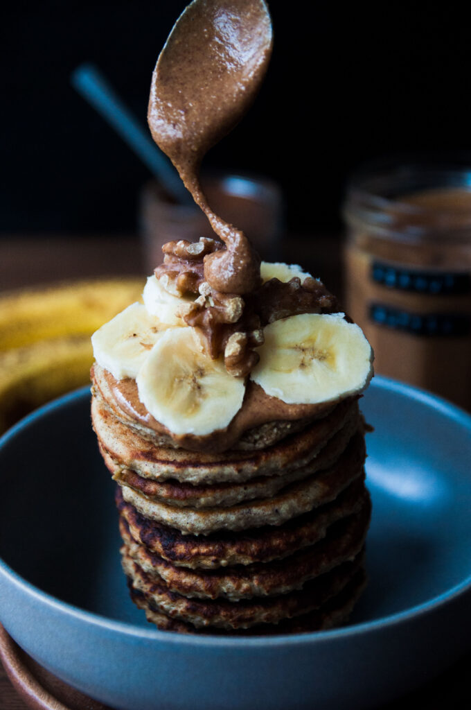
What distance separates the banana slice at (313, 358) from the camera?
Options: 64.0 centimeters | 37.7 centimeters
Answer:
37.7 centimeters
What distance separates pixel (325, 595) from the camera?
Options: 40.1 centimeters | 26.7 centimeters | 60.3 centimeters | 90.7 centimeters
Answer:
40.1 centimeters
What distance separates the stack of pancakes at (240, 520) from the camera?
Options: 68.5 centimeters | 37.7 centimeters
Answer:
37.7 centimeters
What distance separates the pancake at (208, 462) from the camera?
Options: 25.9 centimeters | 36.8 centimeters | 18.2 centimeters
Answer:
36.8 centimeters
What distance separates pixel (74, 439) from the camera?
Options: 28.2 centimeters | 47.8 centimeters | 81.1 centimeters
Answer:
47.8 centimeters
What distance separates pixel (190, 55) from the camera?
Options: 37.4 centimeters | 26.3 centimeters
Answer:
37.4 centimeters
